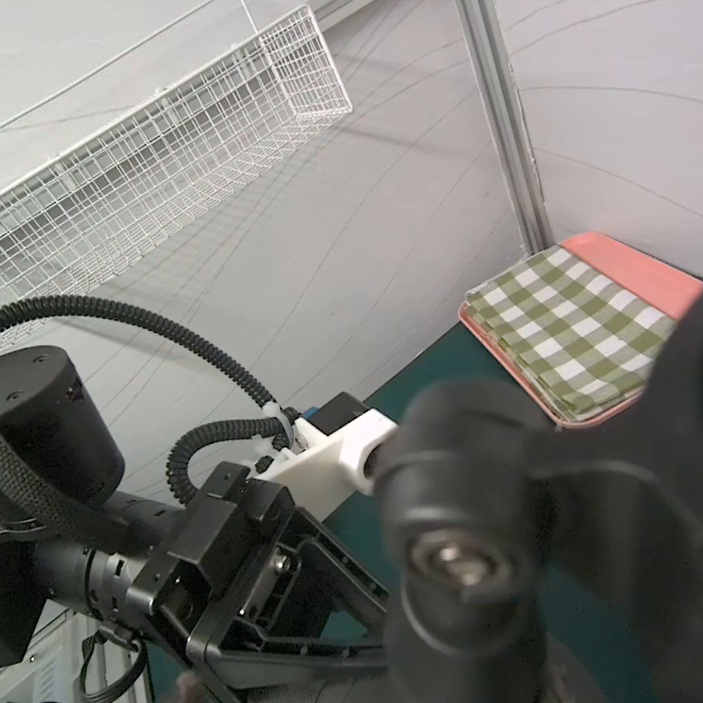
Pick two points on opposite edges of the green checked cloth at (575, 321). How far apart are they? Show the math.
Actual size ≈ 15.5 cm
Opposite edges: (521, 369), (618, 284)
Size in pixels = sqrt((618 - 521)^2 + (369 - 284)^2) = 129 px
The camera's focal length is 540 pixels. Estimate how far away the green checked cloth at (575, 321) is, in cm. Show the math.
Depth = focal length * actual size / size in pixels = 540 * 15.5 / 129 = 64.9 cm
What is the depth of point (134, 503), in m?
0.26
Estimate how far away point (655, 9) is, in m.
0.50
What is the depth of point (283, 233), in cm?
66.3
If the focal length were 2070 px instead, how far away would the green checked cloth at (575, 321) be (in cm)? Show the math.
Depth = focal length * actual size / size in pixels = 2070 * 15.5 / 129 = 248.7 cm
